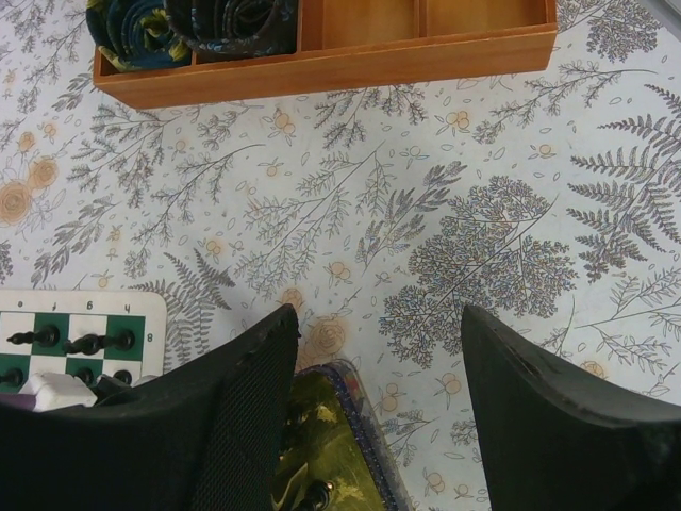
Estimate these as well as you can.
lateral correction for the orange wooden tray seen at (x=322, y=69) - Left
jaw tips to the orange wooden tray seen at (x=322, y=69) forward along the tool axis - 9 inches
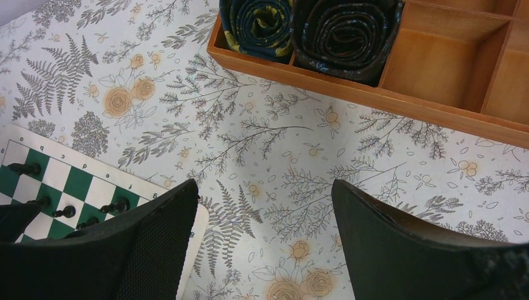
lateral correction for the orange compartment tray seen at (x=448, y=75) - Right
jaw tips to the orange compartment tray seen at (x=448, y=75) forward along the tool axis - 6 inches
